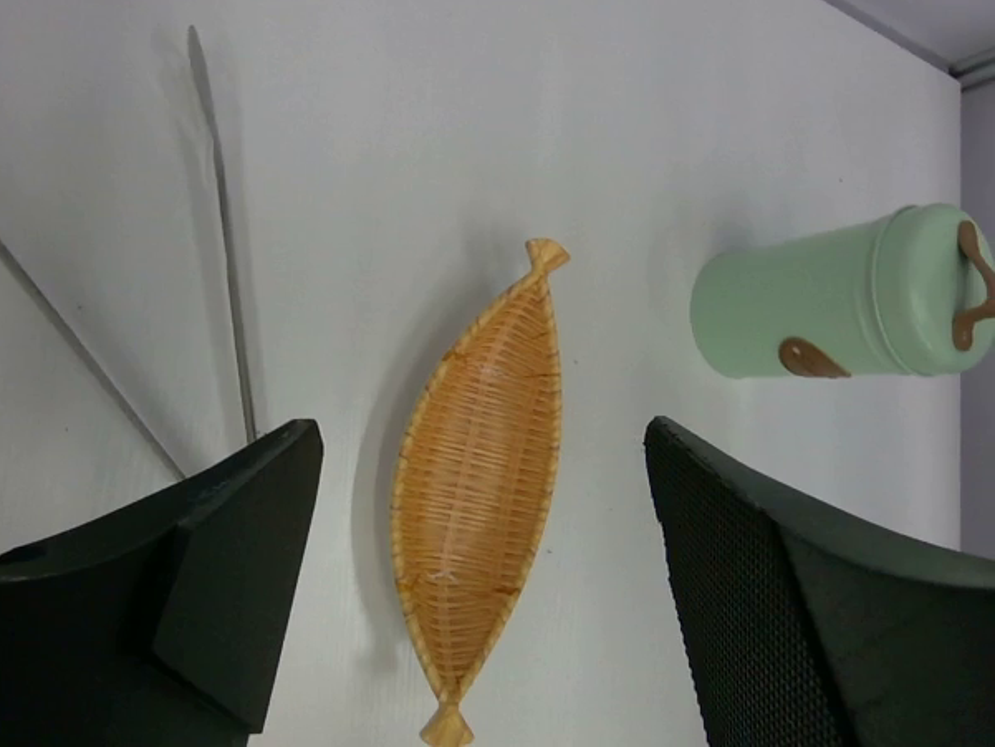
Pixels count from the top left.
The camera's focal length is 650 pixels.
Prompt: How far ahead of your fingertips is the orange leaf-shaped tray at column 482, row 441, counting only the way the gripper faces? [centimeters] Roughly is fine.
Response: 14

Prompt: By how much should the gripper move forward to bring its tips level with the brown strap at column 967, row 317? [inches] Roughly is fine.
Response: 7

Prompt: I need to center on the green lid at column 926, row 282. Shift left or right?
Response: right

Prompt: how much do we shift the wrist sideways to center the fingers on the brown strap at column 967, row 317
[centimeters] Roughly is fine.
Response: 29 right

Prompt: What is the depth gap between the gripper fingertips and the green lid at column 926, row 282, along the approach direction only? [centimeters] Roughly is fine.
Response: 20

